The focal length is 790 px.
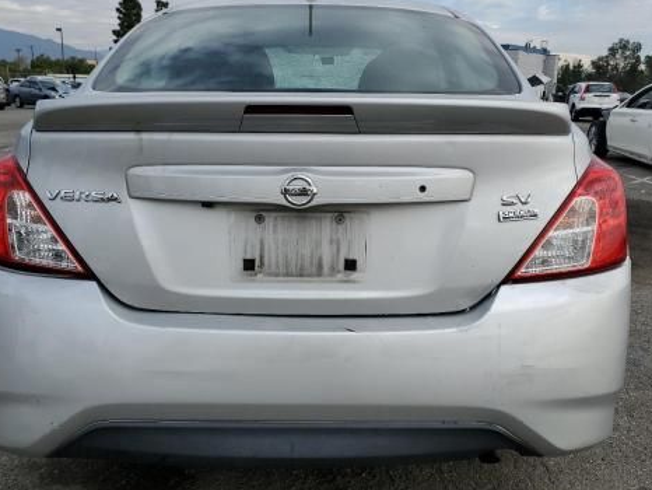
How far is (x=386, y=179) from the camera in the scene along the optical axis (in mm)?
2001

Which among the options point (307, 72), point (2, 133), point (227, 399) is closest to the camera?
point (227, 399)

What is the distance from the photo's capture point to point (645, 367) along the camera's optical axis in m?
3.94

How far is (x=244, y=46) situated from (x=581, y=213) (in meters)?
1.31

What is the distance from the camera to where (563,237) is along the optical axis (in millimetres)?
2121

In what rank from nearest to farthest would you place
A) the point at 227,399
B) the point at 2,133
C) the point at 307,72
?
the point at 227,399 < the point at 307,72 < the point at 2,133

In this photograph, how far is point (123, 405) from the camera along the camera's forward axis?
198 cm

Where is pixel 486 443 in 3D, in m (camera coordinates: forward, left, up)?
(2.07, -0.42, -0.52)

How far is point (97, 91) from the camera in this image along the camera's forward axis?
8.34 ft

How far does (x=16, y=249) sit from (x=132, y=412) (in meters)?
0.55

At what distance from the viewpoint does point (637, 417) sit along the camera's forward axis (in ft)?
10.9

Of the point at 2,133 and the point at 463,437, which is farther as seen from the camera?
the point at 2,133

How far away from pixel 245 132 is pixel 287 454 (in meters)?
0.83

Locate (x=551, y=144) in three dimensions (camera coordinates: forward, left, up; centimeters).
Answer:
(213, -60, 26)

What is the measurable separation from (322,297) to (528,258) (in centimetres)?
55

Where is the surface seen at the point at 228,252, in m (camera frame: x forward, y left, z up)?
(2.03, 0.25, -0.02)

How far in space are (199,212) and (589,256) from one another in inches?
41.6

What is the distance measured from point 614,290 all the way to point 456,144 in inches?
23.8

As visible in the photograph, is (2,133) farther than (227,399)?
Yes

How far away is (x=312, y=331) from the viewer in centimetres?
199

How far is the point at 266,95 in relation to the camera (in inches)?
85.0

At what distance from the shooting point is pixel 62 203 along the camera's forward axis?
205cm
